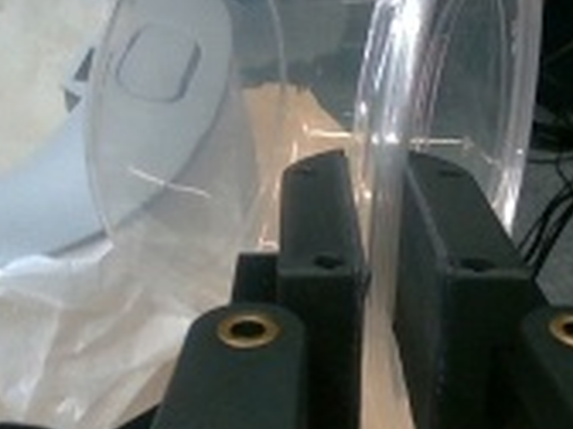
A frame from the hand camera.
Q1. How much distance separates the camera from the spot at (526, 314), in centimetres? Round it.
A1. about 7 centimetres

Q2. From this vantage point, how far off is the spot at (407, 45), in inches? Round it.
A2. about 4 inches

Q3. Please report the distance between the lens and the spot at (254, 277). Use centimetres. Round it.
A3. about 9 centimetres

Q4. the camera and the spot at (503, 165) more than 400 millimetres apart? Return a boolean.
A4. false

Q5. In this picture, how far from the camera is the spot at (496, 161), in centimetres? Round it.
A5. about 20 centimetres

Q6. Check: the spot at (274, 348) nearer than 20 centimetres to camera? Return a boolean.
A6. true

